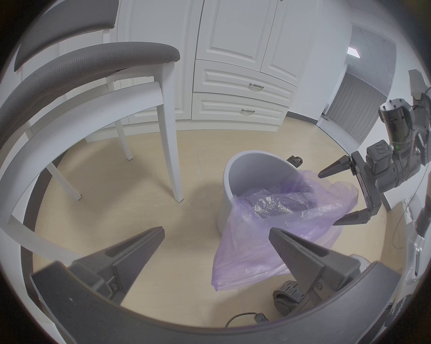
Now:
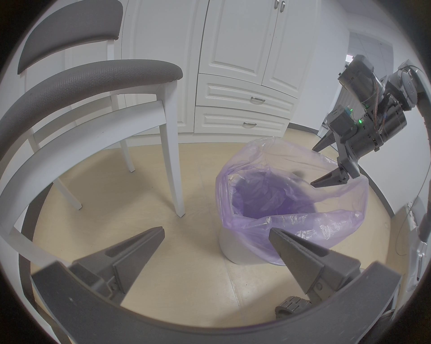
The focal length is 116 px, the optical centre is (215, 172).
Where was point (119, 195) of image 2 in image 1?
[118, 183]
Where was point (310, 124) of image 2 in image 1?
[309, 114]
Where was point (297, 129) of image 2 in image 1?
[296, 118]
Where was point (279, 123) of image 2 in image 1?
[278, 111]
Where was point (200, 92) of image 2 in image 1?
[198, 78]
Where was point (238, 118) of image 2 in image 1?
[236, 105]
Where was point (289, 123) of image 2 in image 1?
[288, 112]
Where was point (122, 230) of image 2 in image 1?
[121, 217]
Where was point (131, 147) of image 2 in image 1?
[128, 135]
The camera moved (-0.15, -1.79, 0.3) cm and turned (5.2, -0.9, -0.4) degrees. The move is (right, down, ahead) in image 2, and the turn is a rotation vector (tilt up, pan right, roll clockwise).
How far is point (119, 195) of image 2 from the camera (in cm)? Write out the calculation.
Same point in image 1: (118, 183)
Lens distortion: too large to triangulate
Depth by eye ≈ 42.1 cm
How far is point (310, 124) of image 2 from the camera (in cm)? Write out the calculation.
Same point in image 1: (309, 114)
Lens distortion: too large to triangulate
Depth by eye ≈ 163.7 cm
